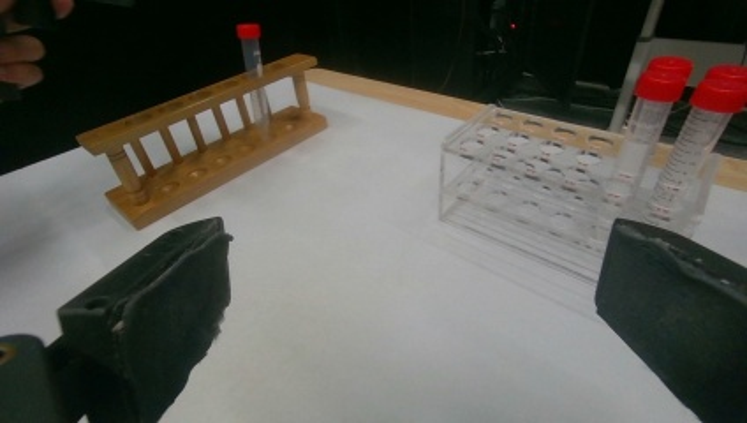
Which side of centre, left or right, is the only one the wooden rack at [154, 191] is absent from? Right.
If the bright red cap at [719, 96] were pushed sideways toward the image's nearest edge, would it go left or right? Right.
